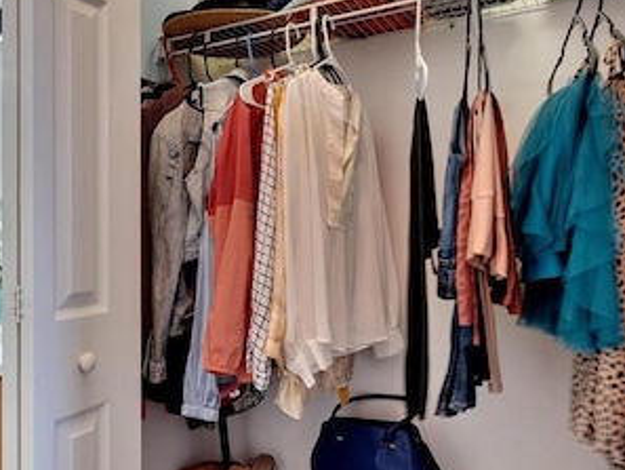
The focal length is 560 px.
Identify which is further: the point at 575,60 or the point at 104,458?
the point at 575,60

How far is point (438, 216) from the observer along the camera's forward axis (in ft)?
4.50

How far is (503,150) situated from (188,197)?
0.73 metres

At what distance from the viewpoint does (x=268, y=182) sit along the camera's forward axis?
4.17 ft

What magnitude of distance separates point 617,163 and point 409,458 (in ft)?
2.69

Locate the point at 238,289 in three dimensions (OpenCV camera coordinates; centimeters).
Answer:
(-17, 12, 124)

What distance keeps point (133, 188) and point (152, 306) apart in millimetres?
344

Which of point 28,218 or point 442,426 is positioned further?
point 442,426

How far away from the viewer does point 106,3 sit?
114cm

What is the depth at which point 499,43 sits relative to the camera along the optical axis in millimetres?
1611

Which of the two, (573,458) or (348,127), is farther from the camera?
(573,458)

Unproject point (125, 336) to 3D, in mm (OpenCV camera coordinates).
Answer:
(-432, 231, 1211)

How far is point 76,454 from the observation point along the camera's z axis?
3.54 ft

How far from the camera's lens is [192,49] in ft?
5.25

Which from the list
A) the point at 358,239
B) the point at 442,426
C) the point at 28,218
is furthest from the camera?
the point at 442,426

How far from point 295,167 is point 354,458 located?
804mm

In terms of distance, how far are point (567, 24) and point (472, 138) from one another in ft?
1.69

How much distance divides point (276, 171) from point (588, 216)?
2.00ft

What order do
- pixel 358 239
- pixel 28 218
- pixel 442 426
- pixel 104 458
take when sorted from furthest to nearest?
1. pixel 442 426
2. pixel 358 239
3. pixel 104 458
4. pixel 28 218

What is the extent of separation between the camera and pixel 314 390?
1.42 m

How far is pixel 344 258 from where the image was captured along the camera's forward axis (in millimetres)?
1343

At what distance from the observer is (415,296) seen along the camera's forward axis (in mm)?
1332

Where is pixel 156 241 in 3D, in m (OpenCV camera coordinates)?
(-0.41, 0.02, 1.41)
